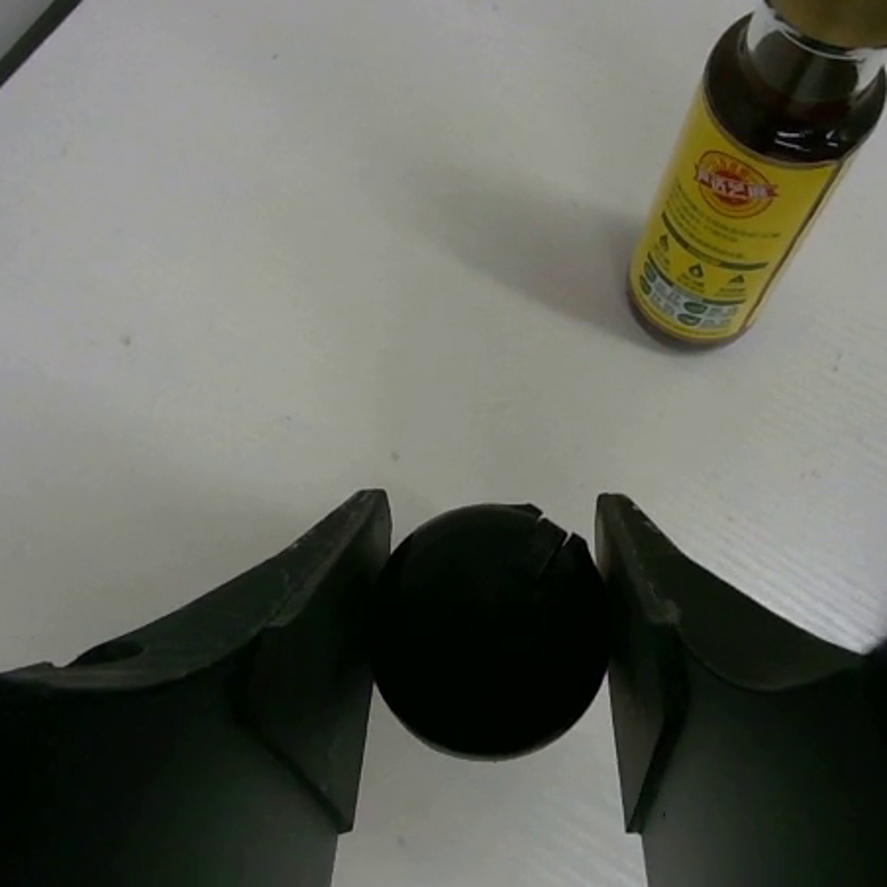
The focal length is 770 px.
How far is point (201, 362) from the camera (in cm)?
24.8
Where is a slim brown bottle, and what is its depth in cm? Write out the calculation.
Location: (791, 97)
Edge pixels: (701, 86), (848, 160)
Apparent size = sqrt((848 - 701)^2 + (160 - 86)^2) = 165 px
Actual size ≈ 3.3 cm
Depth = focal length * actual size / apparent size = 770 * 3.3 / 165 = 15.4 cm
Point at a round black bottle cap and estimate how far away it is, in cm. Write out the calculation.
Location: (489, 597)
Edge pixels: (489, 505), (489, 758)
Apparent size = 758 - 505 = 253 px
Actual size ≈ 3.8 cm
Depth = focal length * actual size / apparent size = 770 * 3.8 / 253 = 11.6 cm
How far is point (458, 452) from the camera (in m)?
0.24
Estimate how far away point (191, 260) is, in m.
0.26
